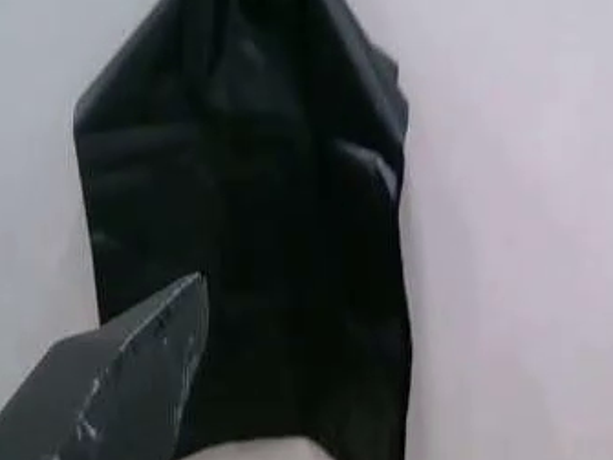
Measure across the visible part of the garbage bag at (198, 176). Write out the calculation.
Actual size ≈ 24.9 cm
Endpoints: (81, 178), (403, 173)
Size in the image = √((403 − 81)² + (178 − 173)²) = 322 px
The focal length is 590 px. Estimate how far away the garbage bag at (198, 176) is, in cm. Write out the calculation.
Depth = focal length × actual size / size in the image = 590 × 24.9 / 322 = 45.6 cm
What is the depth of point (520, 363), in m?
0.546
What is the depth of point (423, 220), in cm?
52.1
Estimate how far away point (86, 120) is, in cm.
44.5
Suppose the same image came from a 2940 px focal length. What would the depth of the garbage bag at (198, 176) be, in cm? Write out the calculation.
Depth = focal length × actual size / size in the image = 2940 × 24.9 / 322 = 227.3 cm
